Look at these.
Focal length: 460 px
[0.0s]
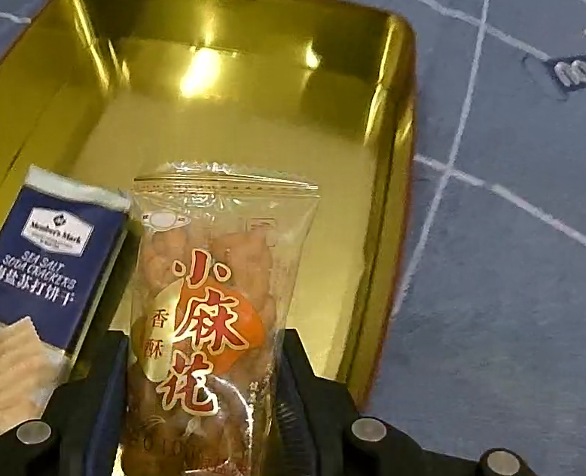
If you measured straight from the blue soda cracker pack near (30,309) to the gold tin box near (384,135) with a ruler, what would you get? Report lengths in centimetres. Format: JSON {"answer_cm": 17.2}
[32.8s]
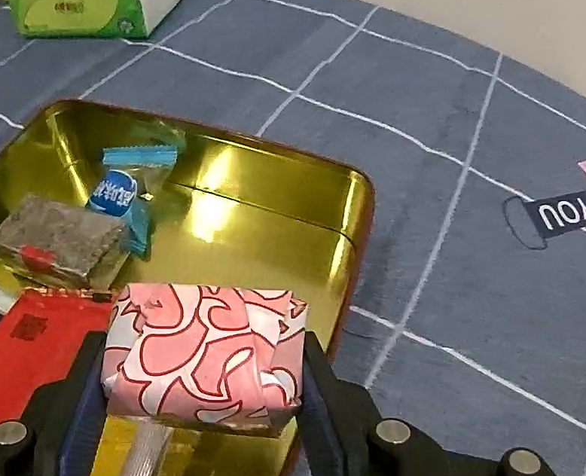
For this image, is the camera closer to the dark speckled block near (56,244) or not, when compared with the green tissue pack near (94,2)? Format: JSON {"answer": true}
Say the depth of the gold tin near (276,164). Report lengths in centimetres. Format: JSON {"answer_cm": 21.4}
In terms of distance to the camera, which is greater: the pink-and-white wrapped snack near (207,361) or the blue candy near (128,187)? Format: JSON {"answer": "blue candy"}
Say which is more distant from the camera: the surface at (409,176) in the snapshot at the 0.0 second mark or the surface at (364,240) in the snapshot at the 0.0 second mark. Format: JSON {"answer": "surface at (364,240) in the snapshot at the 0.0 second mark"}
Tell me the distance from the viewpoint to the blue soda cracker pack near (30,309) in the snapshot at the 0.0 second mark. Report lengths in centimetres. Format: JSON {"answer_cm": 15.2}
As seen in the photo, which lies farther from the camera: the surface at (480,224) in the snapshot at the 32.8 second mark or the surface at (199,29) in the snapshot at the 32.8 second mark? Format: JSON {"answer": "surface at (199,29) in the snapshot at the 32.8 second mark"}
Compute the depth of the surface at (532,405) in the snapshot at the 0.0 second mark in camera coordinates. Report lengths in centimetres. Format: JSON {"answer_cm": 16.8}
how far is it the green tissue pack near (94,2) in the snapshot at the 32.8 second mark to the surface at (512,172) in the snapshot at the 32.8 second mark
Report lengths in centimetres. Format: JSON {"answer_cm": 33.8}
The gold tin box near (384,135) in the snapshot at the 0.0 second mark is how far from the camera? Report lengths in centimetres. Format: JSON {"answer_cm": 21.6}
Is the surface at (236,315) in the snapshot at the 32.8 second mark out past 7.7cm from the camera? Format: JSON {"answer": true}
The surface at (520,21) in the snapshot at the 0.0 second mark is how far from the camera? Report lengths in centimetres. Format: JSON {"answer_cm": 27.0}
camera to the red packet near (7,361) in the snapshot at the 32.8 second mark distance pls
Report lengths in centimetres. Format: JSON {"answer_cm": 14.4}
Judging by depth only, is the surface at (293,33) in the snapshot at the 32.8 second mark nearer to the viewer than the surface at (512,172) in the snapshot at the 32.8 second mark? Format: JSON {"answer": false}
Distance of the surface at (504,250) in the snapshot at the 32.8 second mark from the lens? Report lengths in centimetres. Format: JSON {"answer_cm": 24.3}
